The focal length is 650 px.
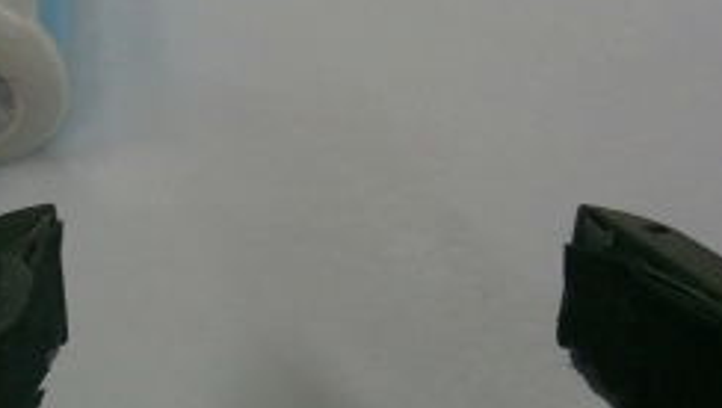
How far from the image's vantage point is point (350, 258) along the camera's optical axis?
17.2 centimetres

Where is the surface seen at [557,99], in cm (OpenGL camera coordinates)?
(6.2, 3.4, -22.0)

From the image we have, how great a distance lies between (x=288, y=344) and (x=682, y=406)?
9.4 cm

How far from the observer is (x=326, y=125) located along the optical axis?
0.197 metres

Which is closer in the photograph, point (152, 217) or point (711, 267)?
point (711, 267)

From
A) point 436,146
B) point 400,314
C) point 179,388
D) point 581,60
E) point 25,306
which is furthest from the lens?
point 581,60

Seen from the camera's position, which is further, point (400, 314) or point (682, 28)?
point (682, 28)

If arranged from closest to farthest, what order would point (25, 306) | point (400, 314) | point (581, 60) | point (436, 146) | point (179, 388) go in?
point (25, 306) < point (179, 388) < point (400, 314) < point (436, 146) < point (581, 60)

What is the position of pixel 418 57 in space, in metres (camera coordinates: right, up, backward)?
(0.018, 0.049, -0.220)

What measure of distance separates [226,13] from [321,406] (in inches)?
5.38

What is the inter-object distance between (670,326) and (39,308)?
7.7cm

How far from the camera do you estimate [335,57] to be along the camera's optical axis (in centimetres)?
21.4

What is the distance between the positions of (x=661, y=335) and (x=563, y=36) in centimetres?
17.7

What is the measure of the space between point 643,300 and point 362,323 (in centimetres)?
8.8

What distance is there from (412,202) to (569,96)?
0.072 meters

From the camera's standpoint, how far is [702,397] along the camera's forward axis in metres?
0.077

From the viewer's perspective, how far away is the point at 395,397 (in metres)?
0.155

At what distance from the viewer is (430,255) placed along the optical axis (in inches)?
6.98

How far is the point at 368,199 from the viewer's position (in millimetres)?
184

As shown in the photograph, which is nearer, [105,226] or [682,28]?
[105,226]

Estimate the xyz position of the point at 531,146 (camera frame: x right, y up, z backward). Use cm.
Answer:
(5.0, 1.8, -20.6)

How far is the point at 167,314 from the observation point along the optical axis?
0.505 feet

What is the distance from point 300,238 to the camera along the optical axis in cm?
17.3
